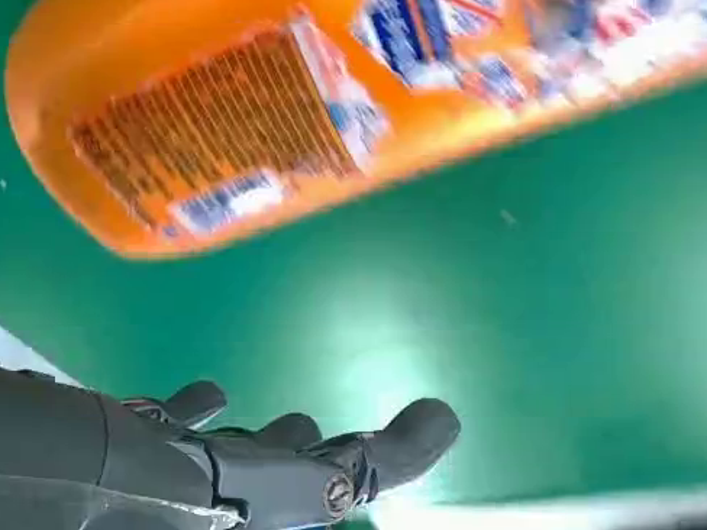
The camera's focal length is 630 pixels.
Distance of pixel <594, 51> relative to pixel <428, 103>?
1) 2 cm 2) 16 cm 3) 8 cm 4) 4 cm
4
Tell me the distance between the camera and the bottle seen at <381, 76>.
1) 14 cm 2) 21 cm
1
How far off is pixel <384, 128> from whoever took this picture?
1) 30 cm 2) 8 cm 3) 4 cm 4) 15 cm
4
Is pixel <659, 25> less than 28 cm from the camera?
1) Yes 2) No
1
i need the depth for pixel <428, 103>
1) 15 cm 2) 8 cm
1
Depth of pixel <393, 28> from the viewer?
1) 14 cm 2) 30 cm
1
